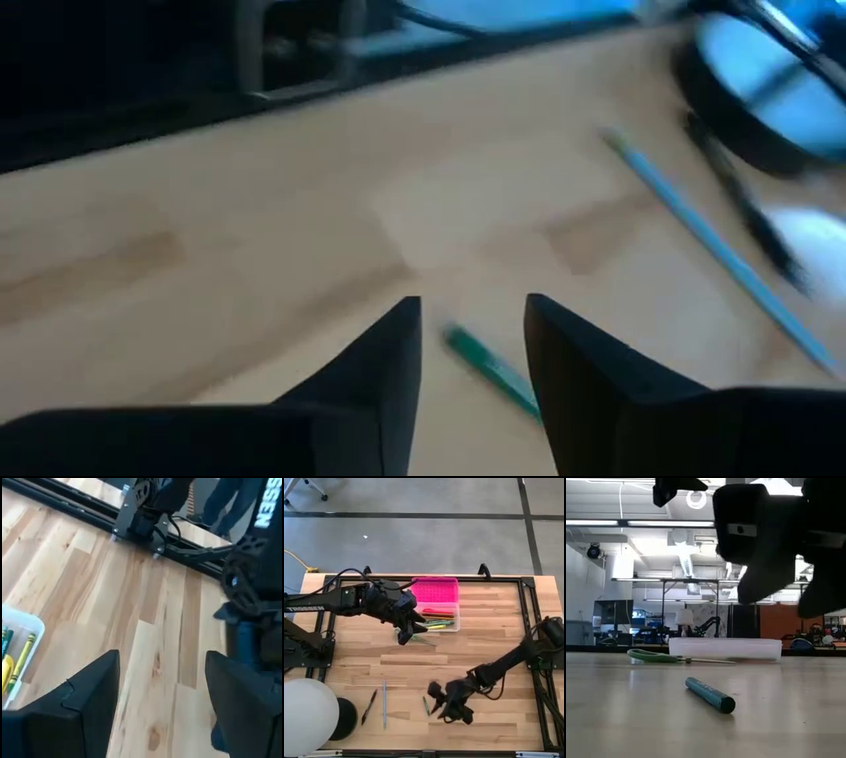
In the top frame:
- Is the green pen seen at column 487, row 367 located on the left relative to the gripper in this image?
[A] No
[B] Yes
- A
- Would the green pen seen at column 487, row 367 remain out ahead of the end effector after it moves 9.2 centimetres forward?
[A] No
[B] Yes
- A
